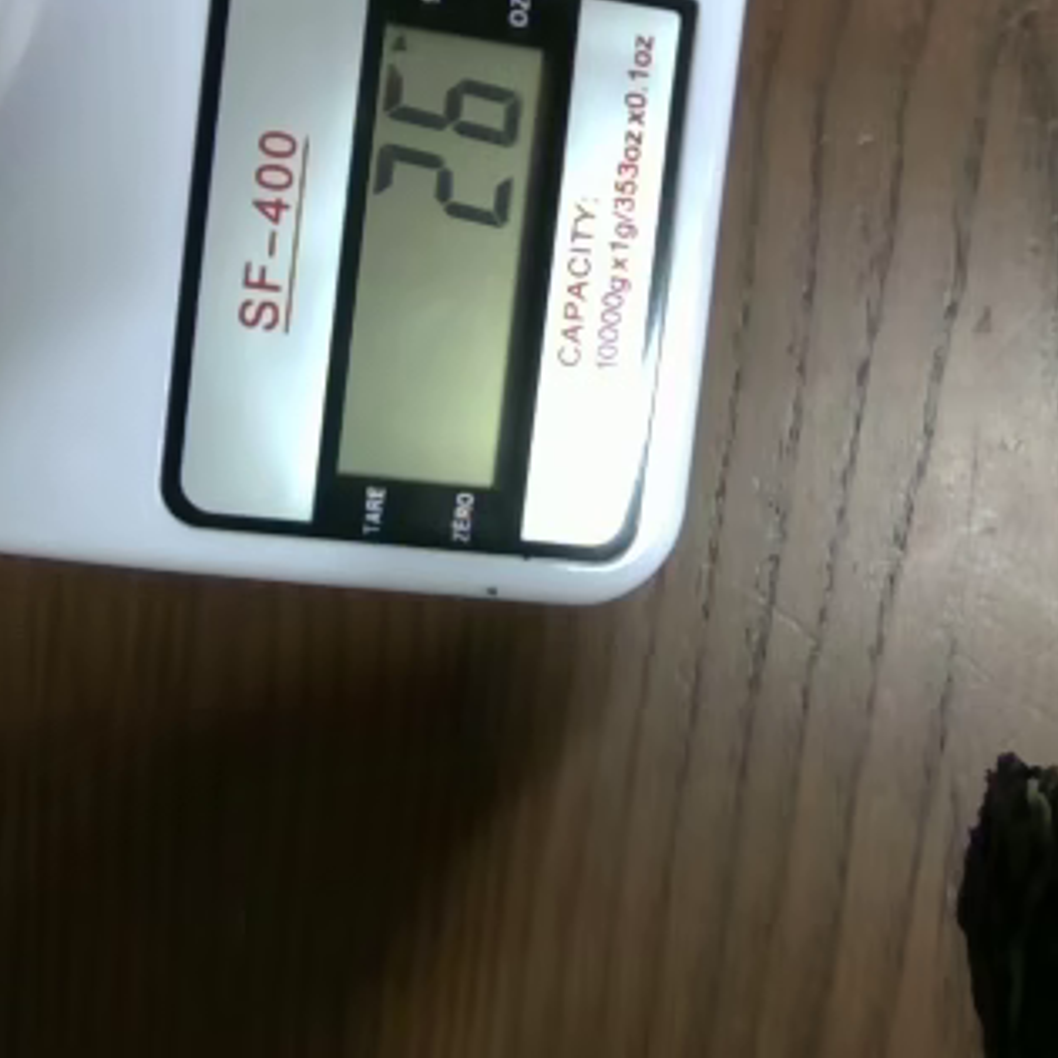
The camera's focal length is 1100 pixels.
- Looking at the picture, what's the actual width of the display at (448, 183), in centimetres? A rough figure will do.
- 2 cm
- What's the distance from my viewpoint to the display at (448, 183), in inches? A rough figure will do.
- 5 in
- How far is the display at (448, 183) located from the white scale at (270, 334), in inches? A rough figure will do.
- 1 in
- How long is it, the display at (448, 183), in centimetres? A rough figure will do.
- 5 cm
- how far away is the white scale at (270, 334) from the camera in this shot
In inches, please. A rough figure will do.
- 5 in
